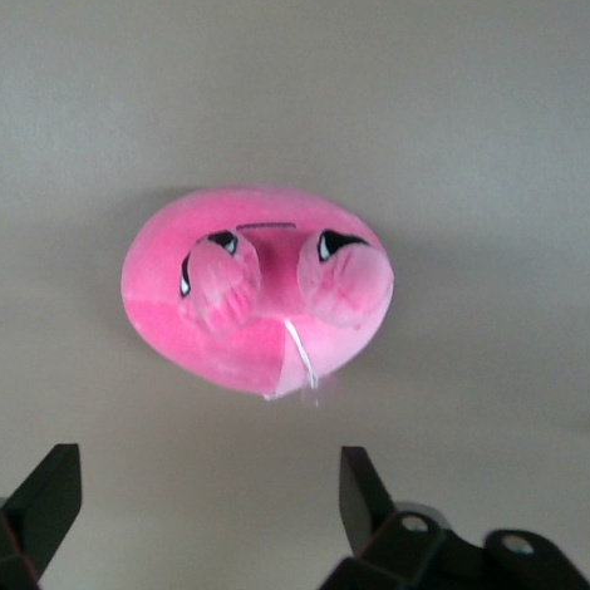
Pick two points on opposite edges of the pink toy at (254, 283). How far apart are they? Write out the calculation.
Actual span ≈ 16.9 cm
Edges: (143, 228), (368, 341)
Apparent span = √((368 − 143)² + (341 − 228)²) = 252 px
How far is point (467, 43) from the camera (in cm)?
39.2
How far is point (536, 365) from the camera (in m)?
0.46
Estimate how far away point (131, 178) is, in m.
0.40
